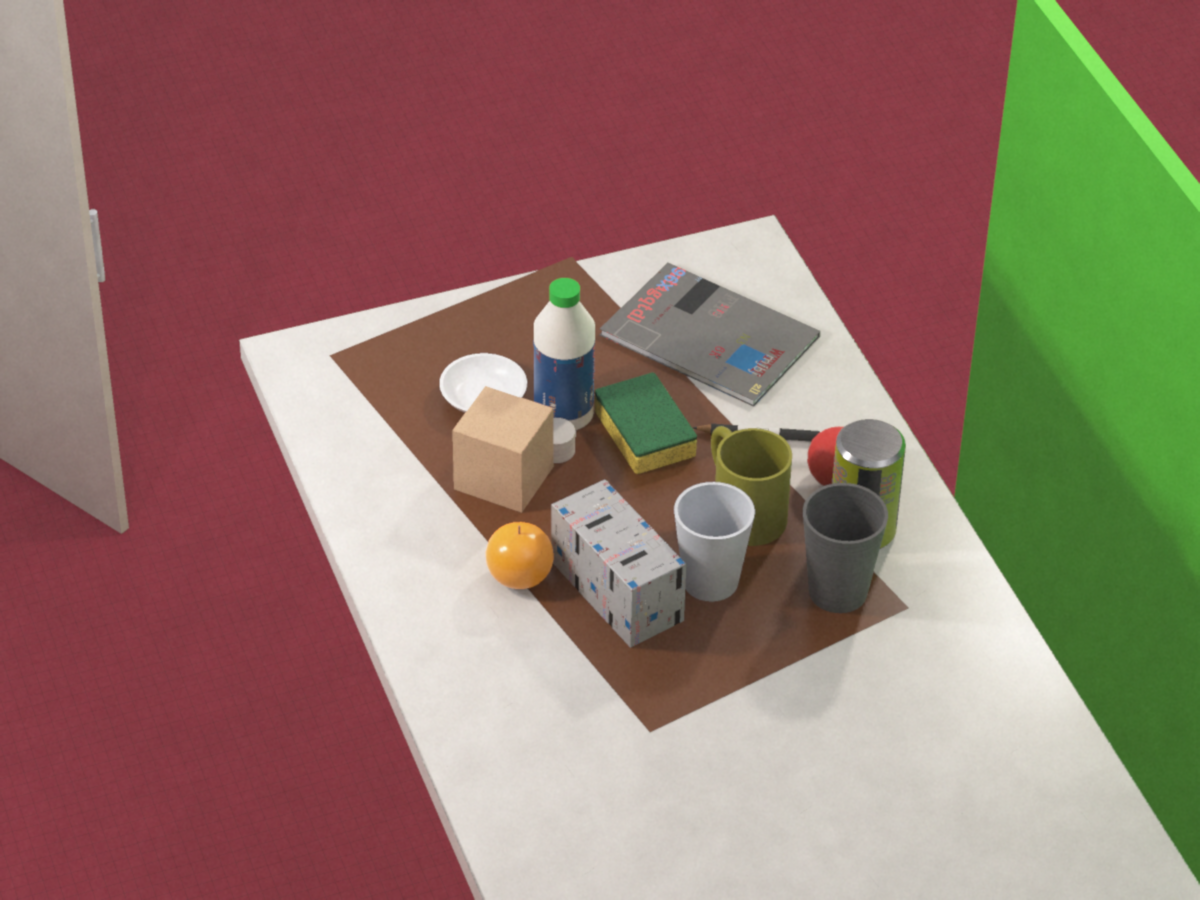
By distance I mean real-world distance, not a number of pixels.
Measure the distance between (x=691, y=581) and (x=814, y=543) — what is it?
0.13 m

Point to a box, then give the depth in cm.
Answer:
(503, 448), 310.3 cm

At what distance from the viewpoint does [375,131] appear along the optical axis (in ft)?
16.06

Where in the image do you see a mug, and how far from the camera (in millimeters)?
(756, 476), 3156 millimeters

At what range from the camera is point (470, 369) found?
328.5cm

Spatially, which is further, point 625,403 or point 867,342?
point 867,342

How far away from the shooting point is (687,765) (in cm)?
292.6

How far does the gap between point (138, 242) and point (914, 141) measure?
117.6 cm

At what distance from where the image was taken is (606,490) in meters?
3.06

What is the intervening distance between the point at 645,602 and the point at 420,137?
2.01 meters

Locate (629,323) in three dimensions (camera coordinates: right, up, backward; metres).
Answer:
(0.031, 0.131, -3.340)

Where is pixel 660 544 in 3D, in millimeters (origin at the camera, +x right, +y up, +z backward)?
(56, -88, -3015)

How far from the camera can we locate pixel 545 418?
10.275 feet

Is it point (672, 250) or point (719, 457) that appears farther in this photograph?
point (672, 250)

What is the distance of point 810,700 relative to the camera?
2.98 meters

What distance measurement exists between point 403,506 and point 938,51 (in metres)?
2.14

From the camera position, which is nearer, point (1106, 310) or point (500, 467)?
point (500, 467)

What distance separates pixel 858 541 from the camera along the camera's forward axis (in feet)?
9.78

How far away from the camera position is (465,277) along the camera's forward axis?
4.66 metres
